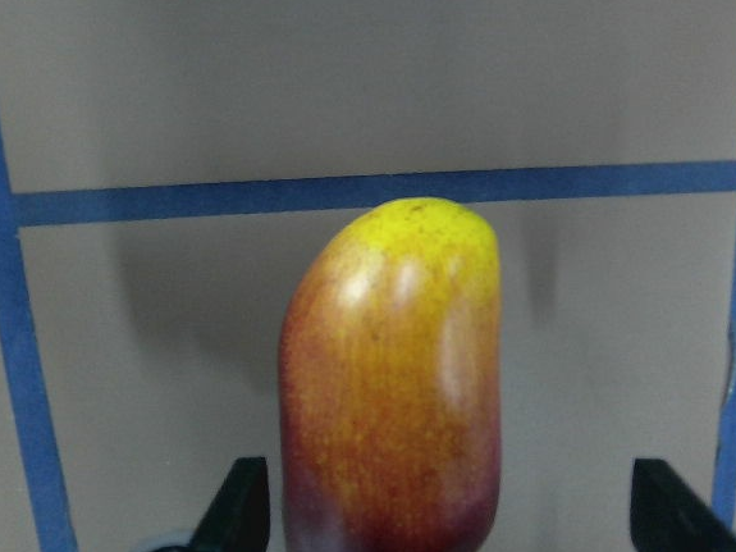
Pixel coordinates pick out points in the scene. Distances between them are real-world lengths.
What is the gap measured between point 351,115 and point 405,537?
0.380 ft

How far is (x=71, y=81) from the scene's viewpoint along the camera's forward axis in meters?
0.168

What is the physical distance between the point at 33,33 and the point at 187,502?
147mm

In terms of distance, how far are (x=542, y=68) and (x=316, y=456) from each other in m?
0.129

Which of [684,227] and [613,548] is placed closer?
[684,227]

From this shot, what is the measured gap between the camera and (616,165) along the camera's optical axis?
18.5 centimetres

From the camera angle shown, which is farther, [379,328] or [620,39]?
[620,39]

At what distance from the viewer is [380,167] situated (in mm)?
180

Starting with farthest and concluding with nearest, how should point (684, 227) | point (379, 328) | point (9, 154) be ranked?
point (684, 227)
point (9, 154)
point (379, 328)

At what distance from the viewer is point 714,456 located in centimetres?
21.0

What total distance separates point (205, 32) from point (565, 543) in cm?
20.7

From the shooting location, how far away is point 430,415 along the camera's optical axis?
137 mm

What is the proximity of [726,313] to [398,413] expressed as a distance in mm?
133

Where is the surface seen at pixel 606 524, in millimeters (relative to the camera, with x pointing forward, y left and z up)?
(212, -87, -90)

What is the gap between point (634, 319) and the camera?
19.7 cm

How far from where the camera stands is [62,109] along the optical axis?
16.9cm

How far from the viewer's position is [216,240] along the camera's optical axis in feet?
0.591

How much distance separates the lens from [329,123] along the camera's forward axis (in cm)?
17.6

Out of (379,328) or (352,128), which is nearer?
(379,328)

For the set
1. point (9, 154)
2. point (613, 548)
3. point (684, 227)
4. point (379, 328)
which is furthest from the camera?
point (613, 548)

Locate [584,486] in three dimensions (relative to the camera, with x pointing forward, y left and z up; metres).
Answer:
(0.208, -0.077, -0.075)

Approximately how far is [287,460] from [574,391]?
10.5 centimetres

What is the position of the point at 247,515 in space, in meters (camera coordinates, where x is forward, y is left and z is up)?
(0.129, 0.026, -0.052)
